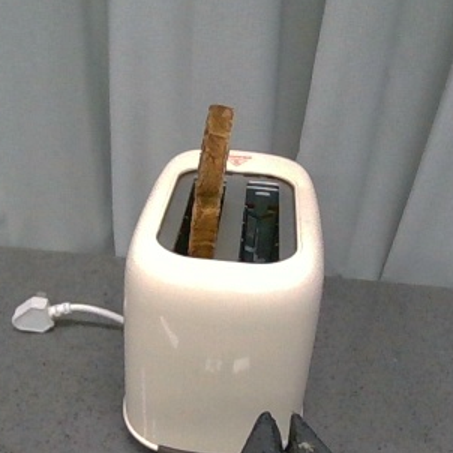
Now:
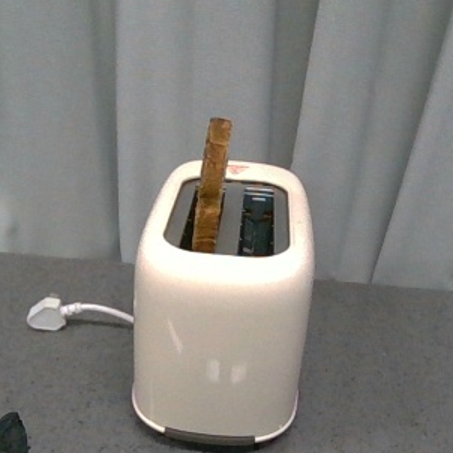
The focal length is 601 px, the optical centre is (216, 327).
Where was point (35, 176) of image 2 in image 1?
[22, 164]
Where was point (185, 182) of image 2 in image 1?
[182, 174]
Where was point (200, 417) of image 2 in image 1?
[196, 435]
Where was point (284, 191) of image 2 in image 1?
[290, 185]
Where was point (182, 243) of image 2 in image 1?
[177, 245]
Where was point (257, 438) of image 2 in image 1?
out of view
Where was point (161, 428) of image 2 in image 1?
[154, 446]
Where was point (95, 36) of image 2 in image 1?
[86, 13]
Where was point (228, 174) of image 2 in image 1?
[229, 166]
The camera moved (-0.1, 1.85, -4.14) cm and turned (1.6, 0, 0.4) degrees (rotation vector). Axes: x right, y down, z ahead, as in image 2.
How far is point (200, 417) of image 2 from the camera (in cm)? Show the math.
Match in image 1: (196, 435)
Lens distortion: small
Corrected for the turn = (196, 435) rotated by (-1.6, 0, -0.4) degrees = (197, 453)
Parallax in y = 453 - 417 = 36 px
Pixels from centre = 453 - 327 = 126 px
Depth = (focal length · move down - pixels from centre · move ahead) / parallax = (601 · 1.85 - 126 · (-4.14)) / 36 = (1111.85 - (-521.64)) / 36 = 1633.49 / 36 = 45.4 cm
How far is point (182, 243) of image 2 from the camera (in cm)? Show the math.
Match in image 1: (177, 245)
Lens distortion: small
Corrected for the turn = (177, 245) rotated by (-1.6, 0, -0.4) degrees = (177, 262)
Parallax in y = 262 - 243 = 19 px
Pixels from centre = 262 - 327 = -65 px
Depth = (focal length · move down - pixels from centre · move ahead) / parallax = (601 · 1.85 - (-65) · (-4.14)) / 19 = (1111.85 - 269.1) / 19 = 842.75 / 19 = 44.4 cm
